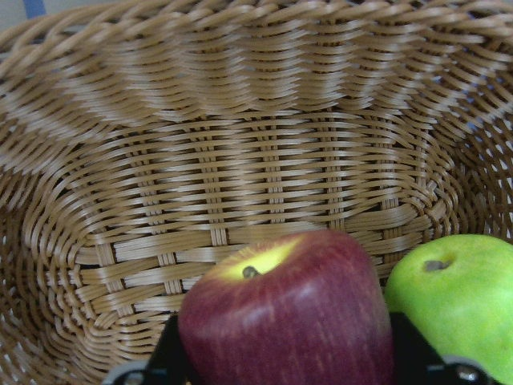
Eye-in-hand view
Looking through the camera, the yellow-green apple seen at (457,297) is about 16.3 centimeters away.
The gap between the jaw tips and the red apple seen at (281,329) is about 4.7 centimeters.
Relative to the jaws, the side-to-side position of the yellow-green apple seen at (457,297) is 7.6 centimeters to the right.
The up/down move of the end effector in its own frame that lines it up with the yellow-green apple seen at (457,297) is 1.1 centimeters up.
